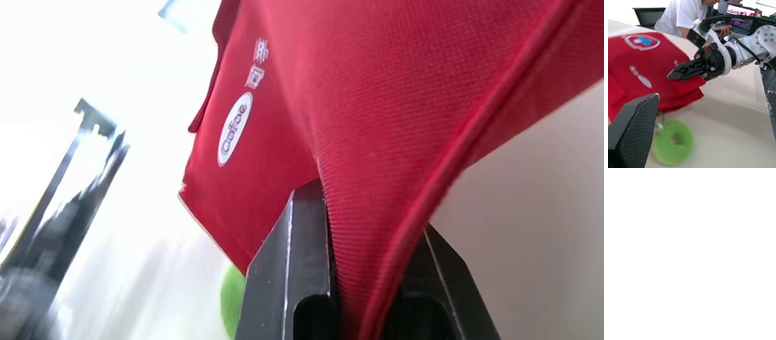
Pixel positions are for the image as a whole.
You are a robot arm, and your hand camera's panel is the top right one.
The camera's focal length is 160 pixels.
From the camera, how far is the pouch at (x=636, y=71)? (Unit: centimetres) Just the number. 28.8
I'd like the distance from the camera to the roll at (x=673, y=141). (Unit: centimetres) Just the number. 24.4
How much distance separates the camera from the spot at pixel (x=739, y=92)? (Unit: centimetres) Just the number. 41.2
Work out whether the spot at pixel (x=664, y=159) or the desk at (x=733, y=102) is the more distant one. desk at (x=733, y=102)
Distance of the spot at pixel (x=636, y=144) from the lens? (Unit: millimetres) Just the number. 70
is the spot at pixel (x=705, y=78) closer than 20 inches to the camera yes
